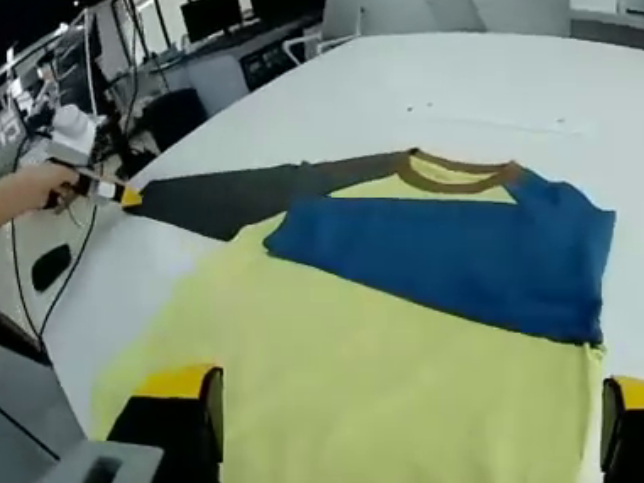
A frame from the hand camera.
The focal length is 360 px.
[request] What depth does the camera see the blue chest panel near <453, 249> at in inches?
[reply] Approx. 10.7 in
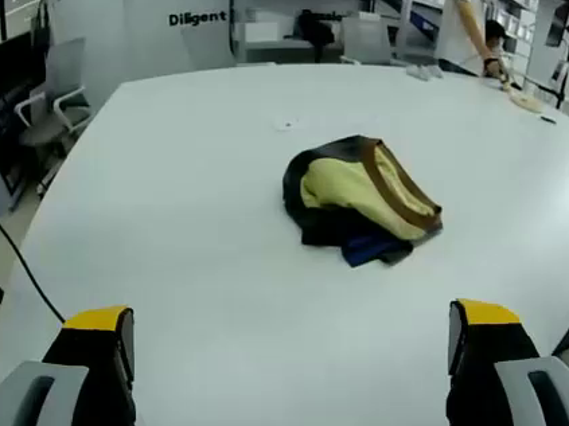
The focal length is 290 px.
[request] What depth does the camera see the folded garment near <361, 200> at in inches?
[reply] Approx. 11.8 in
